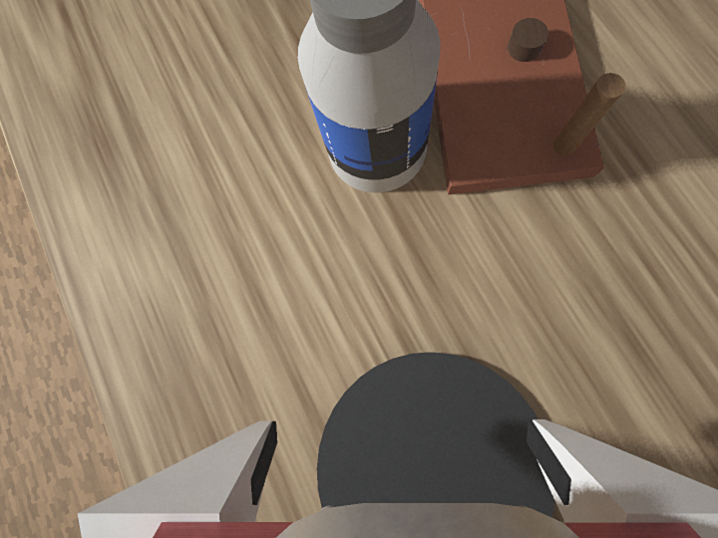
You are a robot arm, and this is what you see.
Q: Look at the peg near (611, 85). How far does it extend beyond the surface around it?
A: About 4.3 cm
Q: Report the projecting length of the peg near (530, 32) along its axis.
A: About 0.9 cm
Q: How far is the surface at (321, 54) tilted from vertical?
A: About 29 degrees
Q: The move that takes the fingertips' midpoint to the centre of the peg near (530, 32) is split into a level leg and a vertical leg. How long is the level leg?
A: About 17.5 cm
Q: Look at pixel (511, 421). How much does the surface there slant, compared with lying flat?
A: About 0 degrees
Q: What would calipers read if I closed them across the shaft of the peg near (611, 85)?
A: About 1.0 cm
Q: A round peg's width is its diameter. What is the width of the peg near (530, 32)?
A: About 1.6 cm
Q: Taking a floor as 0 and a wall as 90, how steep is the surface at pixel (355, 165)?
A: About 90 degrees
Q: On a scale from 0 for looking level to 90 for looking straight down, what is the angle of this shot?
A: About 77 degrees
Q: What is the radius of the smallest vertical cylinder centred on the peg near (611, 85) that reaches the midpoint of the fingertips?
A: About 13.6 cm
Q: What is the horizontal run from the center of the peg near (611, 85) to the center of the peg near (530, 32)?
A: About 5.2 cm
